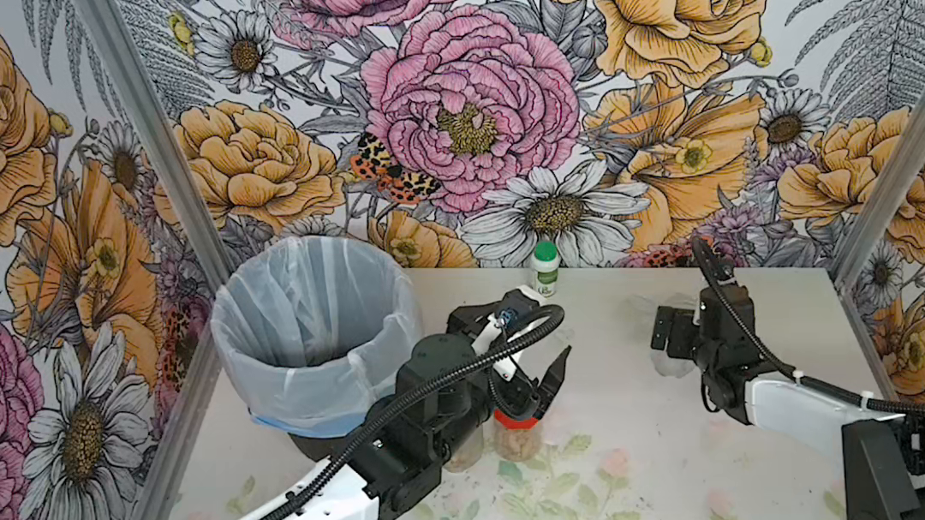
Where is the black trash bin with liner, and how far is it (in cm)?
(312, 333), 98.2 cm
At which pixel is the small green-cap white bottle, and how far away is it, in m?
(546, 255), 1.149 m
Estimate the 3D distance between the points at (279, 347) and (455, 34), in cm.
51.4
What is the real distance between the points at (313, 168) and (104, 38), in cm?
32.9
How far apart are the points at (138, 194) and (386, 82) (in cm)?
41.7
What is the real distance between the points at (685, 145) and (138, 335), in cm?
91.3
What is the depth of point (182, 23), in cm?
90.9
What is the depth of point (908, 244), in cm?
108.8
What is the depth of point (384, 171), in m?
1.100
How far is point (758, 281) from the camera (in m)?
1.257
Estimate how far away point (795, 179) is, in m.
1.121
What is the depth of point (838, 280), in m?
1.262
